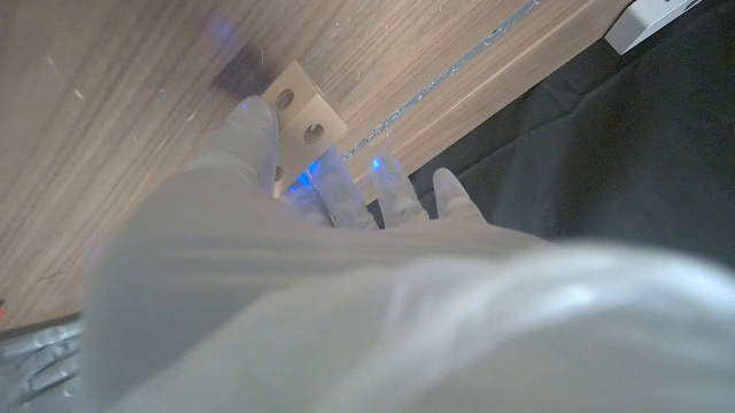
Of the two, point x=540, y=204 and point x=227, y=52, which is closest to the camera?
a) point x=227, y=52
b) point x=540, y=204
a
Does the gap between the lens and point x=617, y=48 exceed 200 mm?
a) No
b) Yes
b
Distance of point x=643, y=251 relative to point x=227, y=52?
a) 672 mm
b) 467 mm
a
What's the camera depth reading for point x=643, y=251?
a) 95 mm
b) 207 mm
c) 454 mm
d) 43 mm
c
I'd like to know the distance between point x=532, y=62 and point x=179, y=80.
a) 469 mm
b) 4939 mm
c) 1027 mm
d) 2253 mm
a
